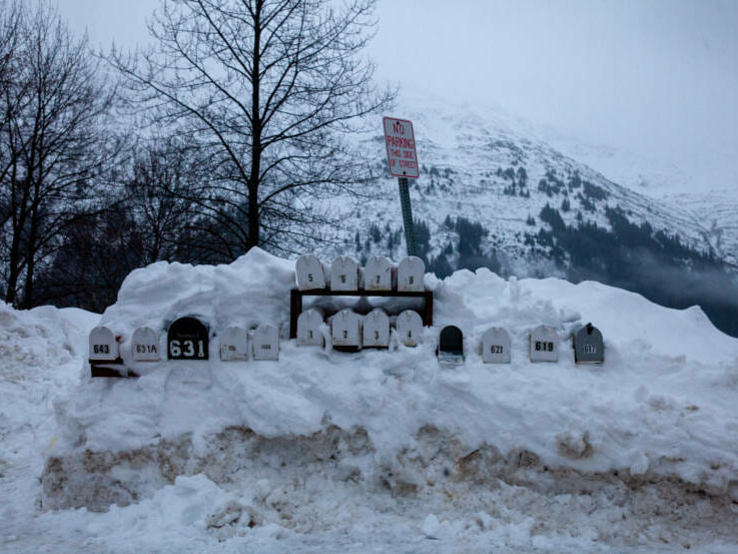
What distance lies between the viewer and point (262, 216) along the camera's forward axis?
35.0 feet

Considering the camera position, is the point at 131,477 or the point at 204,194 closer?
the point at 131,477

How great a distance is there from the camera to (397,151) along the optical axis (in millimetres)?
5783

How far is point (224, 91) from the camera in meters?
9.73

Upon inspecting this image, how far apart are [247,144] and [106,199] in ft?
25.8

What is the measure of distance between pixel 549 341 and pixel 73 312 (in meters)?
9.59

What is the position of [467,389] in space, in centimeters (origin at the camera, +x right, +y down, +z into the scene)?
(78, 89, 448)

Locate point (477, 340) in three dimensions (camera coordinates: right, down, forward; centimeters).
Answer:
(93, 54, 484)

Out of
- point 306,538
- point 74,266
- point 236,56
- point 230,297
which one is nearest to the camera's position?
point 306,538

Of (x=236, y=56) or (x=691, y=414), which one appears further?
(x=236, y=56)

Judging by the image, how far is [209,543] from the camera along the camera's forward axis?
3698 millimetres

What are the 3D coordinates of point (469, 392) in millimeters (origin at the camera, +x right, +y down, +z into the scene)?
(799, 917, 4479)

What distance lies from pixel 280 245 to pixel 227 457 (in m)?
6.87

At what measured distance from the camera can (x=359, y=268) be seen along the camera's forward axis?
201 inches

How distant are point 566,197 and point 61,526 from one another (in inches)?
636

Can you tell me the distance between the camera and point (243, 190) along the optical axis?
10.8 metres

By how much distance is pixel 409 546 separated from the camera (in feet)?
12.3

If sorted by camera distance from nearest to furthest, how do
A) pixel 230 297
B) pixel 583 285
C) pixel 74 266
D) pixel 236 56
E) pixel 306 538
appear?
pixel 306 538 → pixel 230 297 → pixel 583 285 → pixel 236 56 → pixel 74 266

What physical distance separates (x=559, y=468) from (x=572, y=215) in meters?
12.3

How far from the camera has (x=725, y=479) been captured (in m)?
4.02

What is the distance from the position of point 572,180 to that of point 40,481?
691 inches

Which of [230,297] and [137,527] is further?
[230,297]

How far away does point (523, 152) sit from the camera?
83.5 ft
